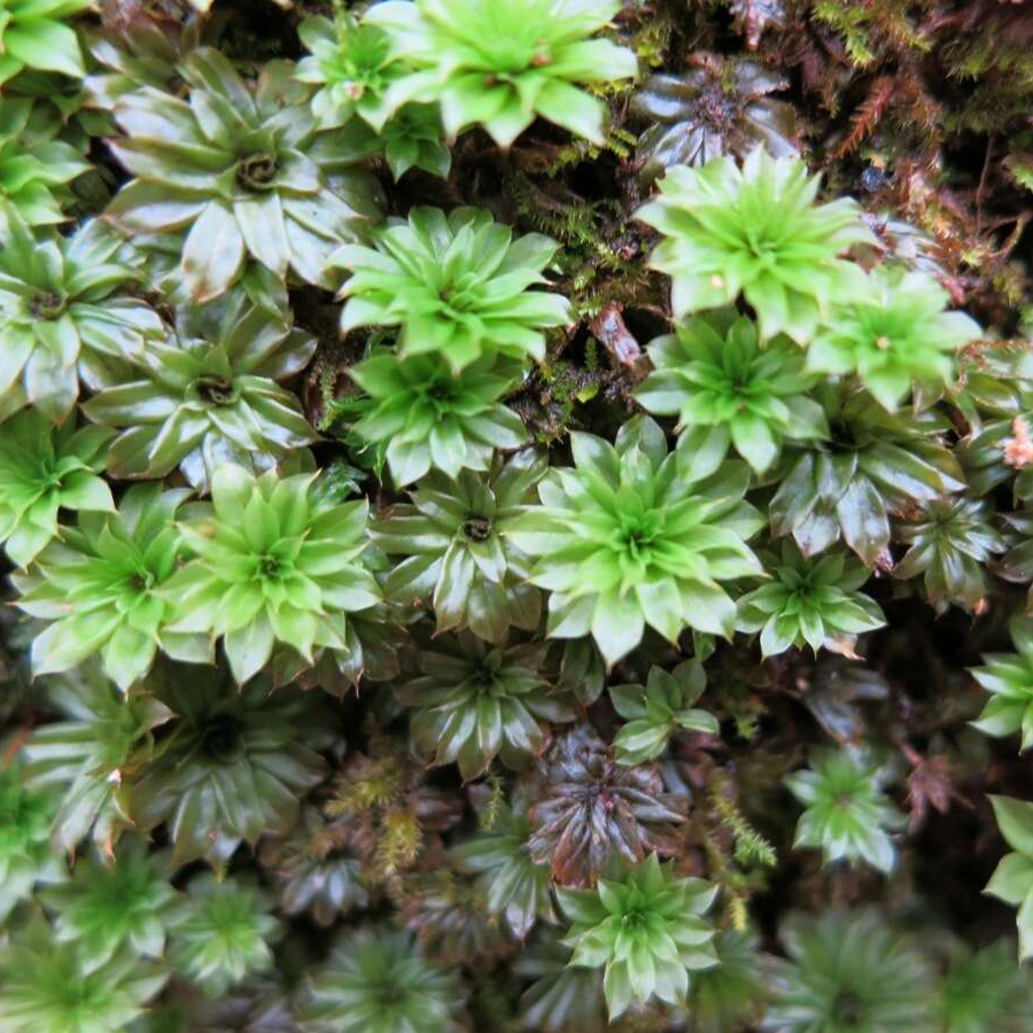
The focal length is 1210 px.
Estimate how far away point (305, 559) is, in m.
0.07
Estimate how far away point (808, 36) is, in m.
0.07
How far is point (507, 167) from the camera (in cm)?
7.4
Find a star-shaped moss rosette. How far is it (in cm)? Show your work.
Location: (240, 177)
Edges: (114, 116), (364, 234)
Size in the image = √((364 − 114)² + (234 − 116)²) = 276 px
True size ≈ 1.6 cm
Distance = focal length × true size / size in the image = 1210 × 1.6 / 276 = 7.0 cm
